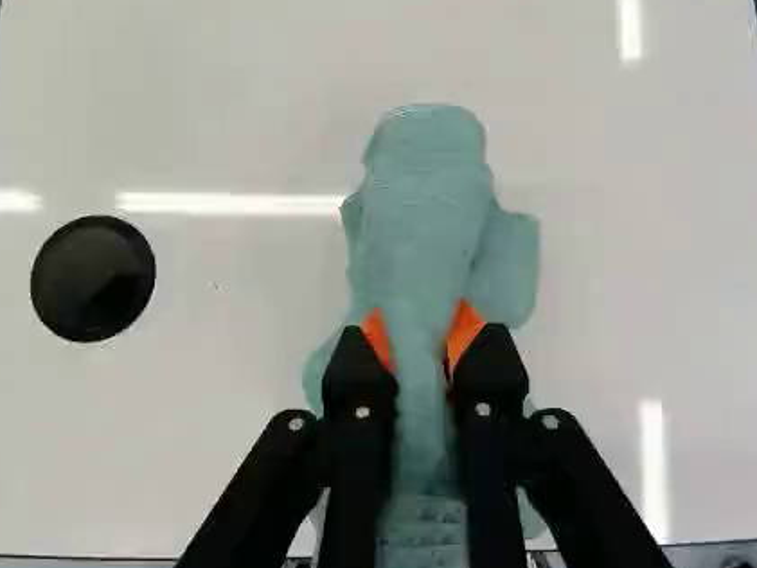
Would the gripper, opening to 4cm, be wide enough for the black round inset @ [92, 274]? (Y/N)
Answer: N
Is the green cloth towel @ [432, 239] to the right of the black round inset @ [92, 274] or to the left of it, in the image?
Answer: right
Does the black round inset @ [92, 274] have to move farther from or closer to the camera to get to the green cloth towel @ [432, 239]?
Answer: closer
